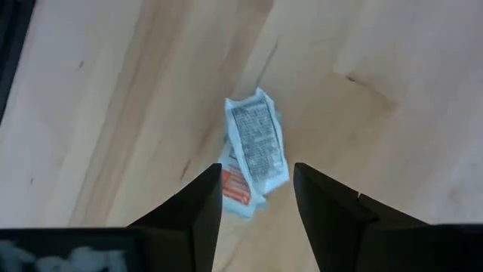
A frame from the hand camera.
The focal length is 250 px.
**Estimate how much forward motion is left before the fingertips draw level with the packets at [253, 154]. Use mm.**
27 millimeters

